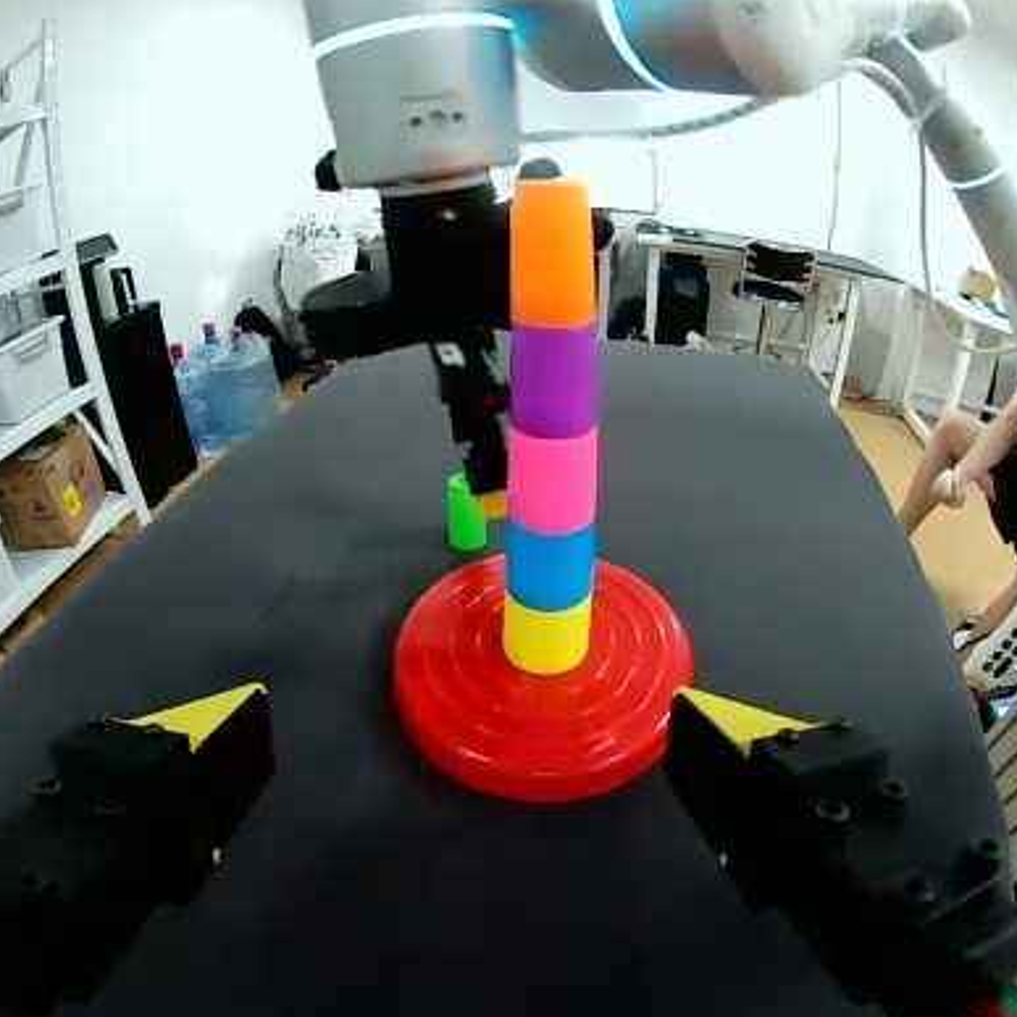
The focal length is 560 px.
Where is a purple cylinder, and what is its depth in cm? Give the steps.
Location: (555, 361)
Edges: (554, 329), (554, 437)
Size in the image = 437 - 329 = 108 px
Real size ≈ 4.1 cm
Depth = focal length * real size / size in the image = 560 * 4.1 / 108 = 21.3 cm
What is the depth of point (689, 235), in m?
2.074
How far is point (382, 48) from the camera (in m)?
0.177
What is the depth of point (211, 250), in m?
2.083
